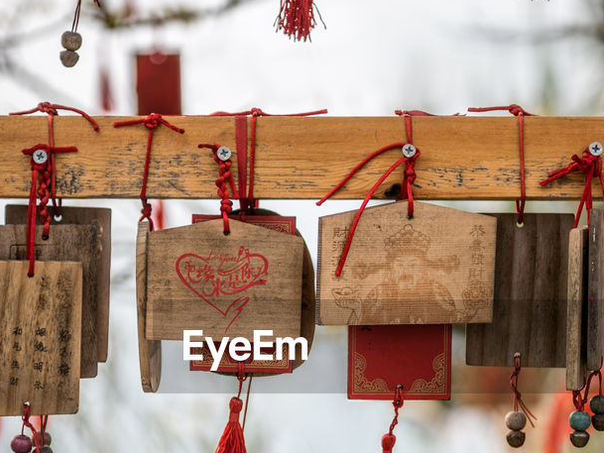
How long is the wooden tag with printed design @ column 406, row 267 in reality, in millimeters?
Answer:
Approx. 106 millimeters.
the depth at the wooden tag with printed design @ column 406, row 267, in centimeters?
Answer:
Approx. 87.0 centimeters.
